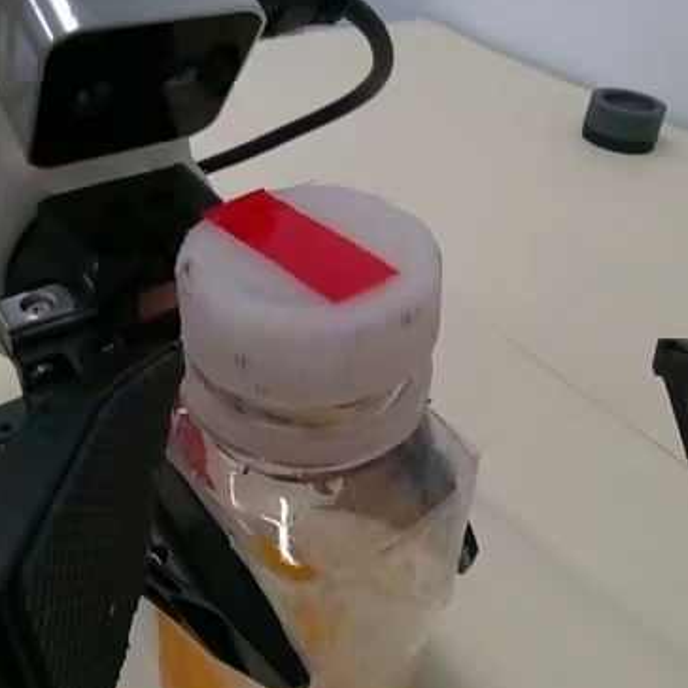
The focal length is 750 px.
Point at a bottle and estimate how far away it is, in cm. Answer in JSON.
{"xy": [307, 439], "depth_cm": 11.4}
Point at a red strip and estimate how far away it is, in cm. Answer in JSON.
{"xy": [320, 256], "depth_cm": 11.7}
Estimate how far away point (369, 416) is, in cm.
11.6
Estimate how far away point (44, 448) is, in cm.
7.1
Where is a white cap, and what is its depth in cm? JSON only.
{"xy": [269, 341], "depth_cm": 10.4}
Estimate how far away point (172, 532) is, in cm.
12.4
